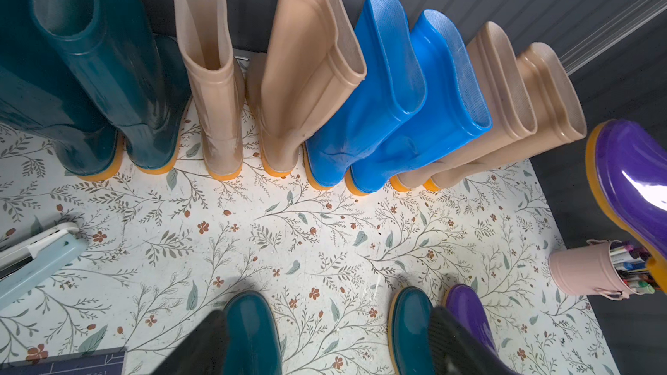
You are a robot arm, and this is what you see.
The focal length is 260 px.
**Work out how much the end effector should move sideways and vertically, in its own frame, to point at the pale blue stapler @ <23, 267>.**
The in-plane displacement from the gripper axis to the pale blue stapler @ <23, 267> amounts to 34.1 centimeters left and 13.3 centimeters down.

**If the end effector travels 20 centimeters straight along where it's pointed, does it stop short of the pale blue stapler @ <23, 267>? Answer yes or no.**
no

